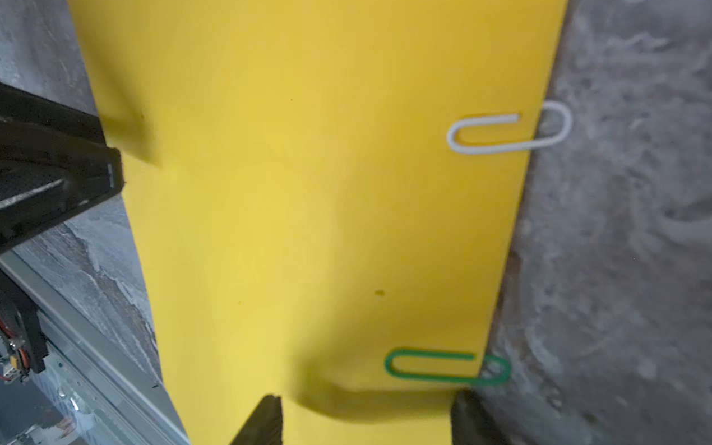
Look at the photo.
1. Let me know the depth of the point at 648,246. (Unit: centimetres)
6.3
2. Let me know the depth of the point at 563,406. (Unit: centimetres)
8.2
3. Let me know the depth of the point at 248,154. (Unit: centimetres)
10.1
4. Let me know the depth of the point at 671,338. (Unit: centimetres)
6.6
5. Let me know the depth of the point at 328,397. (Unit: centimetres)
12.3
6. Let me know the depth of the point at 381,43. (Unit: centimetres)
7.3
7. Please give distance of the point at 328,397 from the point at 671,338. (Unit: centimetres)
9.2
8. Not the pixel distance, the real one: how far is the point at 248,154 from the point at 563,406? (Unit: centimetres)
9.4
